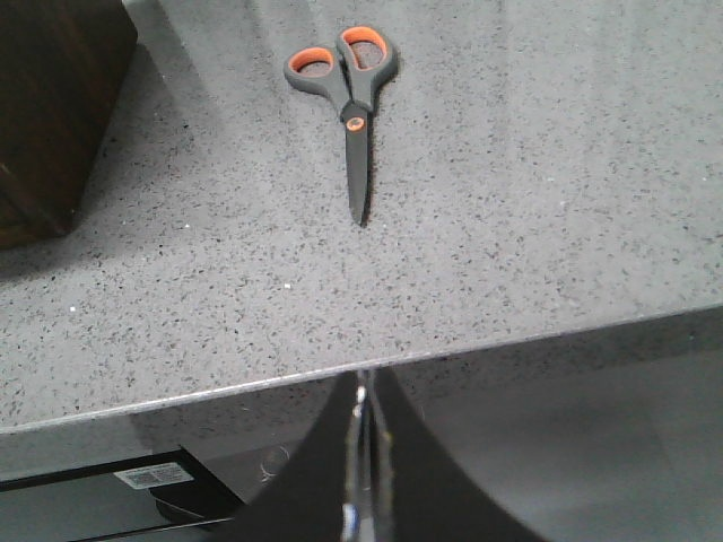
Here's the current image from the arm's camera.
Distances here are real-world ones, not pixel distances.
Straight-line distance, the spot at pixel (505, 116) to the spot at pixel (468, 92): 3.7 centimetres.
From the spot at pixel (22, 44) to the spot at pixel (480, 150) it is 27.4 centimetres.
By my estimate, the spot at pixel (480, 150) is 31.4 centimetres from the camera.
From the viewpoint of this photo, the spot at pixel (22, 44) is 32.6 centimetres away.
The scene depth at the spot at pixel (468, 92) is 35.3 centimetres.
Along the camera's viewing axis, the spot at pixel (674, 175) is 27.3 centimetres out.
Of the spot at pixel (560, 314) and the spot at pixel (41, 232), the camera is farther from the spot at pixel (41, 232).
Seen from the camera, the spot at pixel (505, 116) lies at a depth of 32.9 centimetres.
